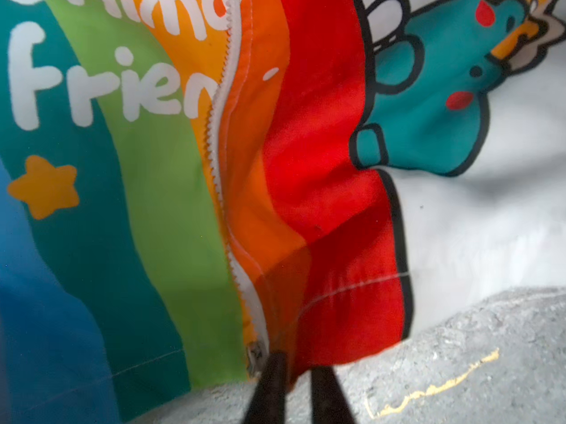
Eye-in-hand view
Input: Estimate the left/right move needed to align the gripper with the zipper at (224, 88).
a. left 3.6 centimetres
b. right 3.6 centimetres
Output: a
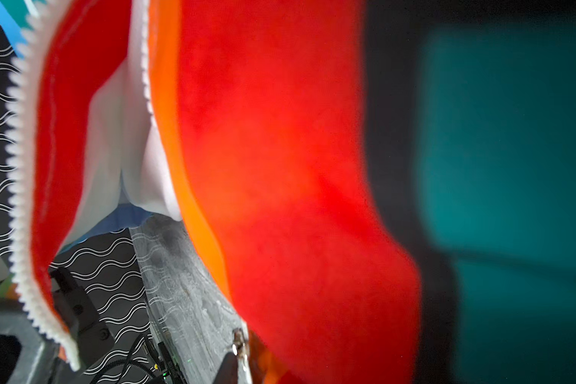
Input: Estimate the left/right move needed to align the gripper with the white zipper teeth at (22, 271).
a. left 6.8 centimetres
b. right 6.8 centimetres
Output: a
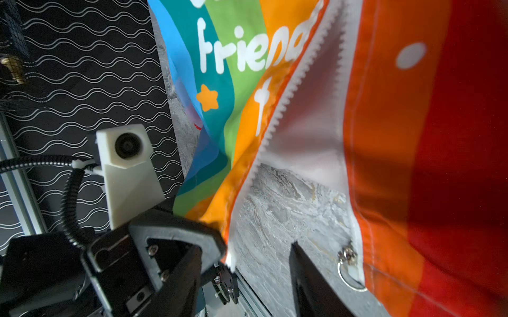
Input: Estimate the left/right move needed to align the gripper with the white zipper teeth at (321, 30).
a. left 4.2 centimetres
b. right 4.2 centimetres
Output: b
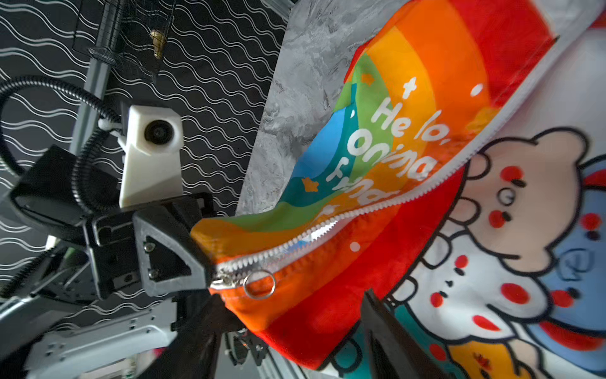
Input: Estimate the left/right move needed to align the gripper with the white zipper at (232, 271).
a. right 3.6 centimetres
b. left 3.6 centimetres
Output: b
